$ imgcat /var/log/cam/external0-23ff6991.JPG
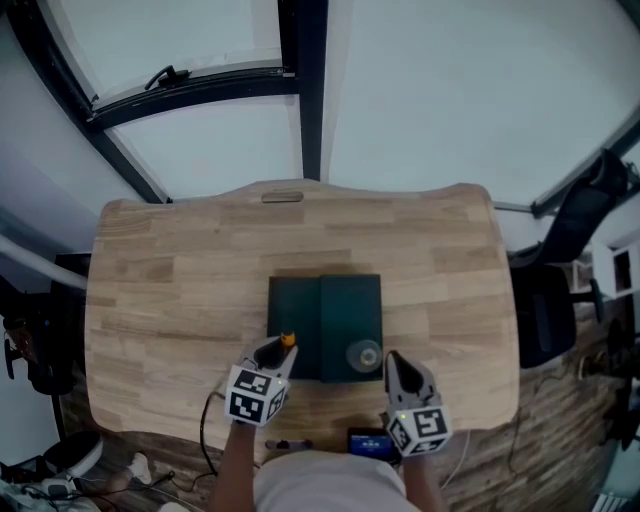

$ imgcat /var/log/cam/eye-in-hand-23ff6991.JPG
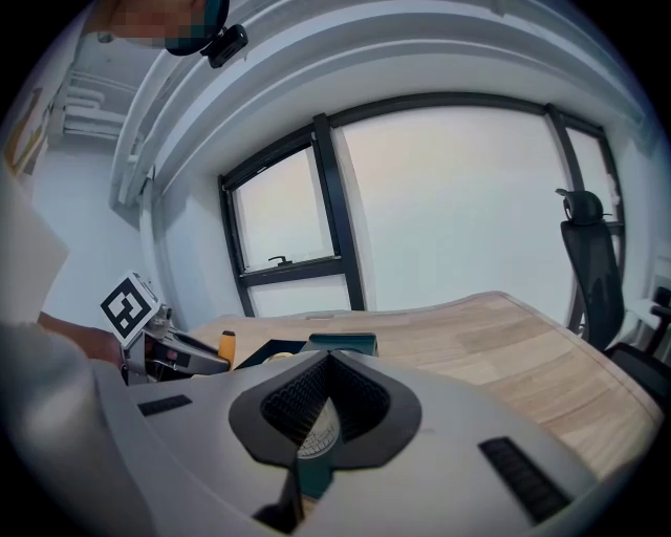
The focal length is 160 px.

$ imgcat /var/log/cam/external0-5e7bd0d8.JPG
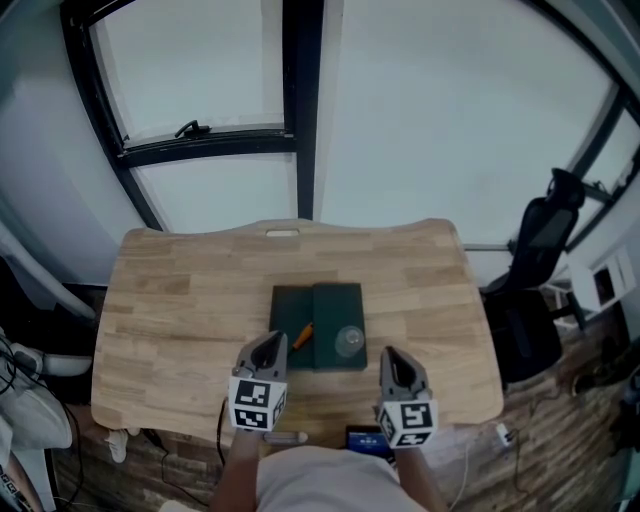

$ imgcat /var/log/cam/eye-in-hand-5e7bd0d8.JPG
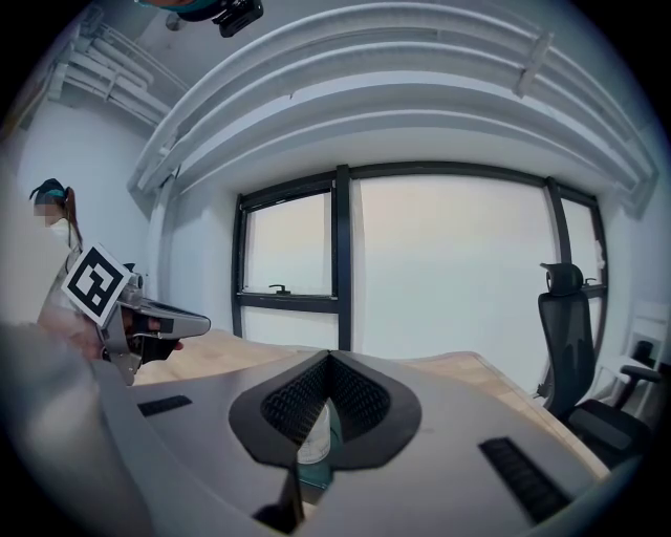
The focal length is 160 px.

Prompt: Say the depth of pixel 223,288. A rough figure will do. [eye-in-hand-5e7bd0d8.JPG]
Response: I'd estimate 41in.

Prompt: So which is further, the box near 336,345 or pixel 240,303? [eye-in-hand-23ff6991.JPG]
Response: Pixel 240,303 is more distant.

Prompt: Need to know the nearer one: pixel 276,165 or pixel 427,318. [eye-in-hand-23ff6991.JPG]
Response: Pixel 427,318 is closer.

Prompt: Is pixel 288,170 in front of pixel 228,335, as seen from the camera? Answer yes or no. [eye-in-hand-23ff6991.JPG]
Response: No

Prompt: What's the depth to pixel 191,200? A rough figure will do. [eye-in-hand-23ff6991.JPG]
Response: That's 32in.

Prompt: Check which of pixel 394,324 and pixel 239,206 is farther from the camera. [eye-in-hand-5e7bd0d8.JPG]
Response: Pixel 239,206, I'd say.

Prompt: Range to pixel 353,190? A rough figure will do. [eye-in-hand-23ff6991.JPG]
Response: I'd estimate 32in.

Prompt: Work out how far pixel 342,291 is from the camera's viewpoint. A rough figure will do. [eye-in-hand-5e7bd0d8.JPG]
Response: Close to 34in.

